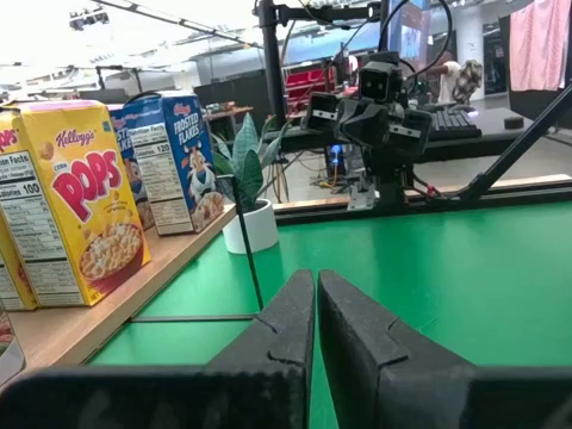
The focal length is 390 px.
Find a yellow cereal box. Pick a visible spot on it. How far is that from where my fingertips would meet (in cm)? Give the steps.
Where the fingertips would meet: pixel (315, 286), depth: about 11.0 cm
Yellow cereal box: pixel (47, 143), depth: about 21.9 cm
Ahead = object depth - fingertip depth = 21.9 - 11.0 = 10.9 cm
Right of the fingertips: about -14.3 cm
Down from the fingertips: about -6.2 cm
Straight-line distance = sqrt(ahead^2 + right^2 + down^2) = sqrt(10.9^2 + (-14.3)^2 + (-6.2)^2) = 19.0 cm
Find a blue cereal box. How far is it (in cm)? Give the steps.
Pixel: (166, 126)
Edges: (156, 93), (196, 231)
Size in pixels = sqrt((196 - 156)^2 + (231 - 93)^2) = 144 px
Actual size: about 12.2 cm
Depth = focal length * actual size / size in pixels = 390 * 12.2 / 144 = 33.0 cm
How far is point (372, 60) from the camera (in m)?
0.591
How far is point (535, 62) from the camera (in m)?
5.180
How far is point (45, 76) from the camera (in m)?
5.032
